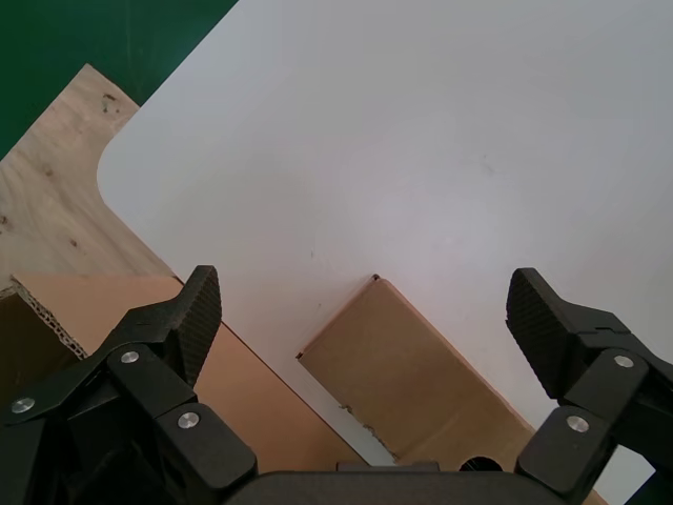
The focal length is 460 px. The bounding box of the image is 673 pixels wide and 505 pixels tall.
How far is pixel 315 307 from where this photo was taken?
0.403 meters

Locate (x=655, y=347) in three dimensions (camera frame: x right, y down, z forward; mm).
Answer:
(289, 86, 409)

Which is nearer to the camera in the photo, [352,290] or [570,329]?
[570,329]

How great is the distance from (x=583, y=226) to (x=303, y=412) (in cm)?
29.5

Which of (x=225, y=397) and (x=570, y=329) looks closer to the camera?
(x=570, y=329)

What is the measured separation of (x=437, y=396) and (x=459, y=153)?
0.882 feet

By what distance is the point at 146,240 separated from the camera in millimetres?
402

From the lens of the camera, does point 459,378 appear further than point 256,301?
No

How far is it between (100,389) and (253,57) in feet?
1.165

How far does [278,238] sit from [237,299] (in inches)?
2.55

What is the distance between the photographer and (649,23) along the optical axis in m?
0.401

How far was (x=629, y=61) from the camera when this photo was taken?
40.2 centimetres

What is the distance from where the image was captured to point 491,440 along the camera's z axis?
183 millimetres

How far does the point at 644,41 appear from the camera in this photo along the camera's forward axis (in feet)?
1.316

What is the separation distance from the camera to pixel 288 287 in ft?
1.320

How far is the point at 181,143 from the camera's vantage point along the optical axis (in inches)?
15.65

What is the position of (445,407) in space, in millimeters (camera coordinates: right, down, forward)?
(44, 63, 185)
